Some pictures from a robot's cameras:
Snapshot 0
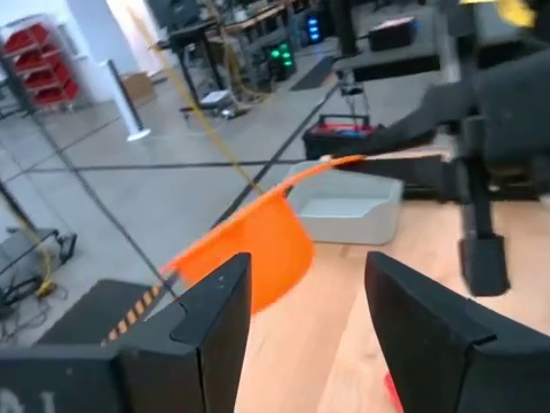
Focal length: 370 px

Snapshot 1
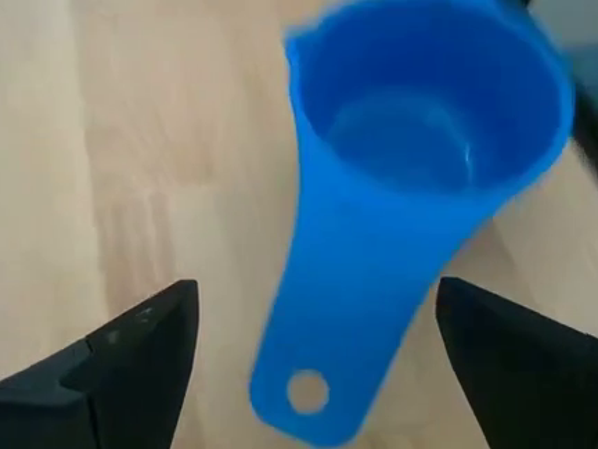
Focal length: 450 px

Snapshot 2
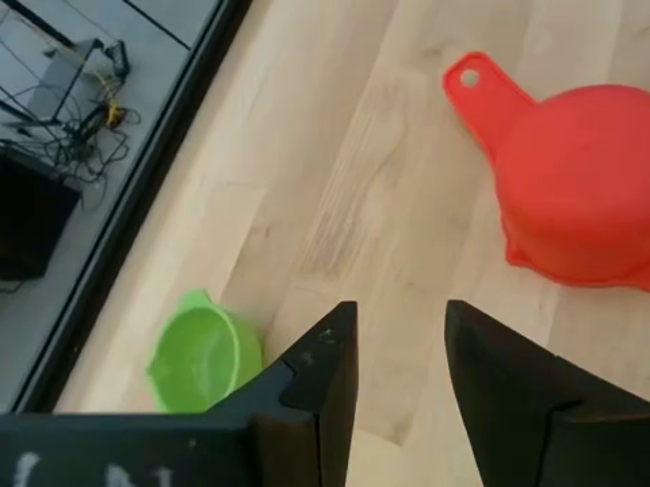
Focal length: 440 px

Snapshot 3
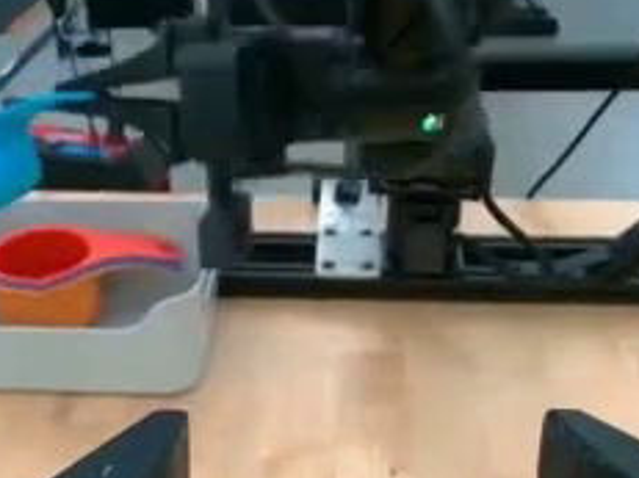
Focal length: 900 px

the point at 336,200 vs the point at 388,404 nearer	point at 388,404
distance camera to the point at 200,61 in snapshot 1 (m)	0.19
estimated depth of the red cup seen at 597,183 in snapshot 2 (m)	0.14
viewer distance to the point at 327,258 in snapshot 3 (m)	0.71
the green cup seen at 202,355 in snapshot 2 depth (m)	0.24
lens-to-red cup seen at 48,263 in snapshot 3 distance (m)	0.66
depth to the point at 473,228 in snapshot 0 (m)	0.22
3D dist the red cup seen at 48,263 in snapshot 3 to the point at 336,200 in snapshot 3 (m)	0.25
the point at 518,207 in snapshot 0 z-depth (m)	0.55
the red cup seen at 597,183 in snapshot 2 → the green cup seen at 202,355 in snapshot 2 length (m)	0.20
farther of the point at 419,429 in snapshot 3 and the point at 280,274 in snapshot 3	point at 280,274 in snapshot 3
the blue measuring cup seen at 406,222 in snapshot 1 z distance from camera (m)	0.11
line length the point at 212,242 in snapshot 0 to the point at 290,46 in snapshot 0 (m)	5.24
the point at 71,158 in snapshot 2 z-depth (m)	2.34
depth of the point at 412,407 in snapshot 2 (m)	0.19
